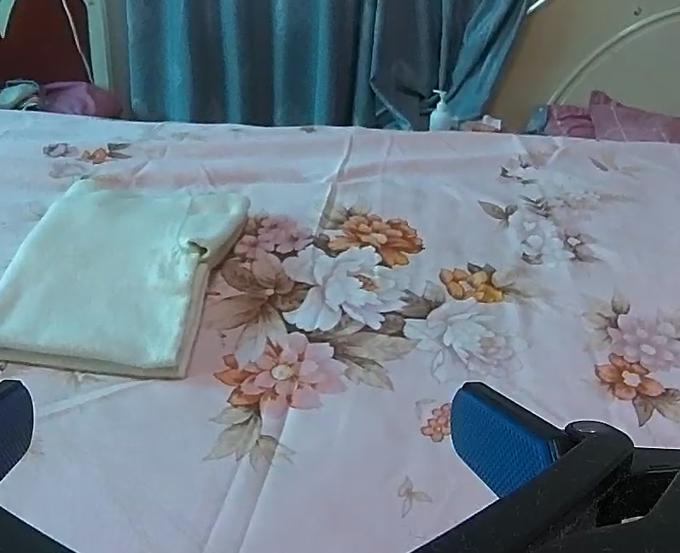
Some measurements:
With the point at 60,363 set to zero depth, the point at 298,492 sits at -8.5 centimeters.
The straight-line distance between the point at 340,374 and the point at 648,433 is 24.4 centimeters.
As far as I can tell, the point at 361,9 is 181.0 centimeters from the camera.
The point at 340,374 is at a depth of 48.7 centimeters.
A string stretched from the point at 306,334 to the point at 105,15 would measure 179.5 centimeters.
